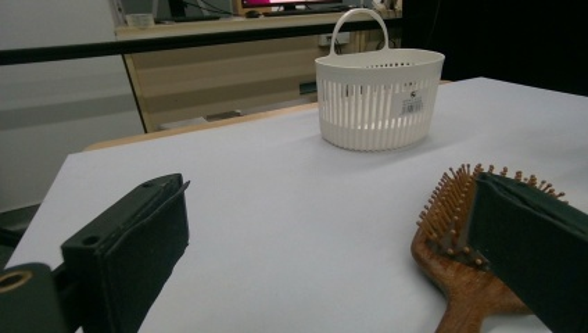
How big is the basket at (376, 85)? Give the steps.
Physical size ~ 14.3 cm
Opposite edges: (316, 70), (434, 95)
Size in the image = sqrt((434 - 316)**2 + (95 - 70)**2) = 121 px
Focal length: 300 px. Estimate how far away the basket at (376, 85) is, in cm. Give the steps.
Distance from the camera = focal length * physical size / size in the image = 300 * 14.3 / 121 = 35.5 cm
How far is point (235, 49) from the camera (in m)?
1.414
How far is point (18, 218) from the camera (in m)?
1.300
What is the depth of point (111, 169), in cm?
36.6
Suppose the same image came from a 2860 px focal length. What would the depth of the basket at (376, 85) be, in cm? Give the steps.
Distance from the camera = focal length * physical size / size in the image = 2860 * 14.3 / 121 = 338.0 cm
